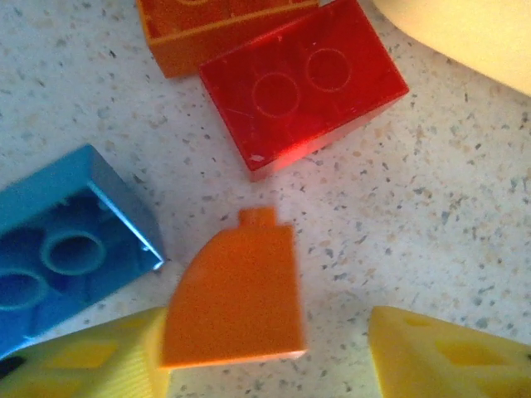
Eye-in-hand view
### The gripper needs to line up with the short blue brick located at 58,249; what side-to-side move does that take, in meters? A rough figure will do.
0.05 meters left, more or less.

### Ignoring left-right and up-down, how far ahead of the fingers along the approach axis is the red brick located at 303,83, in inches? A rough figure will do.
Around 1 inch forward.

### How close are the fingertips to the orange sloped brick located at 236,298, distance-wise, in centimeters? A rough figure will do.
approx 3 centimeters

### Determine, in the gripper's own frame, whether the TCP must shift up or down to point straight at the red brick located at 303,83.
Go up.

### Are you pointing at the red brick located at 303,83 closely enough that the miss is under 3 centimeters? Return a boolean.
False

